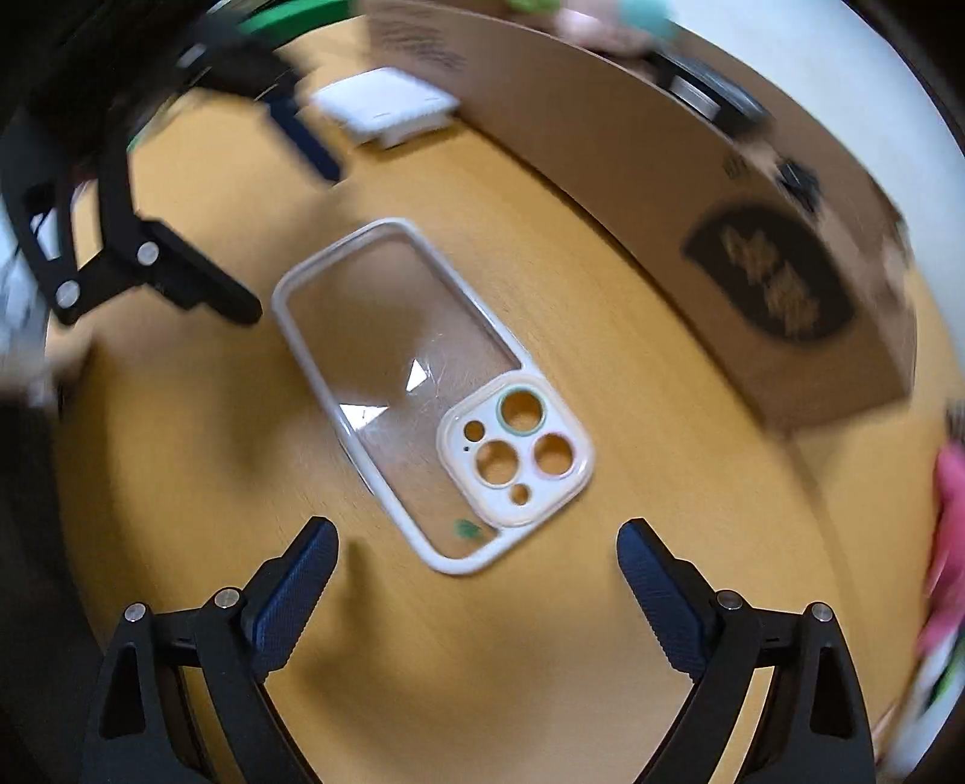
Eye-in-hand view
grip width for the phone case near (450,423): 8.9 cm
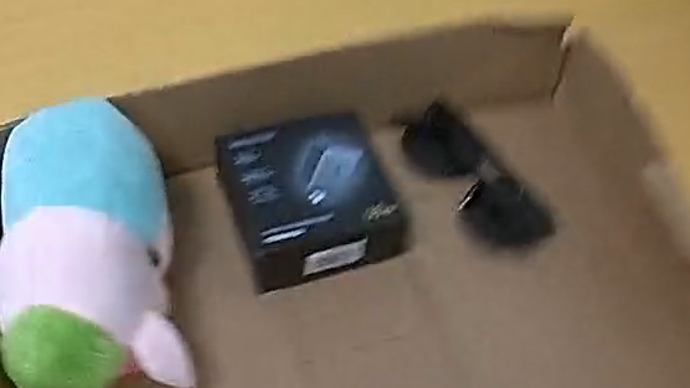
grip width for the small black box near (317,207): 10.1 cm
